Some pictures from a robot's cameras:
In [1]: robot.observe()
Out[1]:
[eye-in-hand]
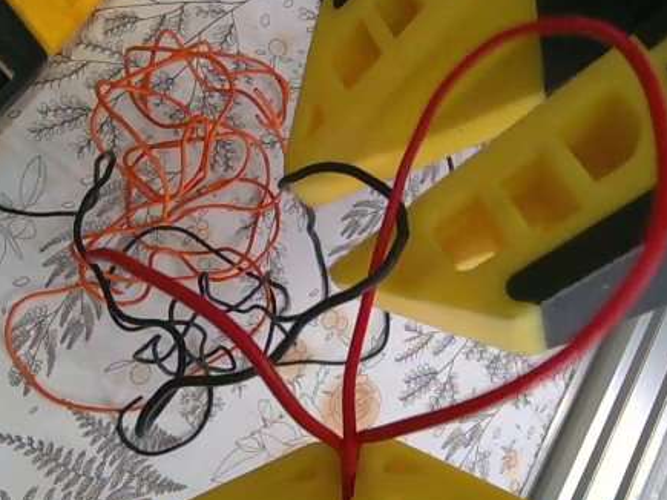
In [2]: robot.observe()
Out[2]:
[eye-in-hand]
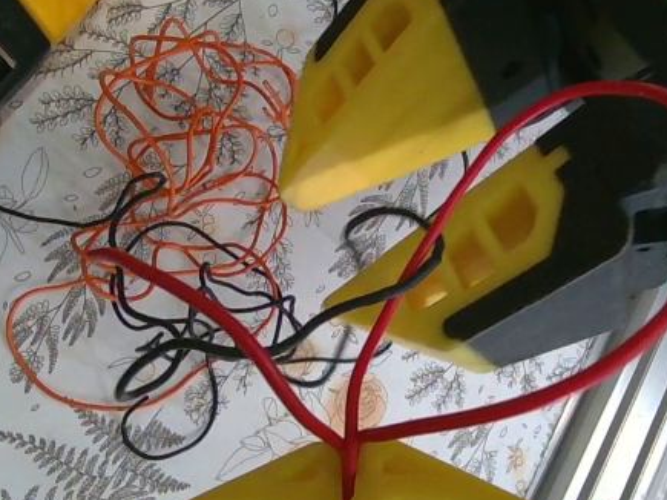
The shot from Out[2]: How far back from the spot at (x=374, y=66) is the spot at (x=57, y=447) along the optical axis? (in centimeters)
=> around 8.4 cm
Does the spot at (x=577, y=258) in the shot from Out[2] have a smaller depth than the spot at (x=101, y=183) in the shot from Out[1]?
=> yes
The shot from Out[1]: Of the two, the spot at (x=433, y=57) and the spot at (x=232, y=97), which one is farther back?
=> the spot at (x=232, y=97)
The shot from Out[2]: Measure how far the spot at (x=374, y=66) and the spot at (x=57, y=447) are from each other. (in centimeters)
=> around 18.3 cm
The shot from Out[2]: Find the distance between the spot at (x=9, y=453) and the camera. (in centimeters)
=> around 21.7 cm
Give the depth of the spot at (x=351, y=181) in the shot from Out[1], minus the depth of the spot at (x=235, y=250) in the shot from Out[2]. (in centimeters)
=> -13.4 cm
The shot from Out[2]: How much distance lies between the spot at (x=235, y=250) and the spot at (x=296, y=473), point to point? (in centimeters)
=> around 18.4 cm
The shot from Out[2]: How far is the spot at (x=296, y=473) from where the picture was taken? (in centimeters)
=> around 8.0 cm
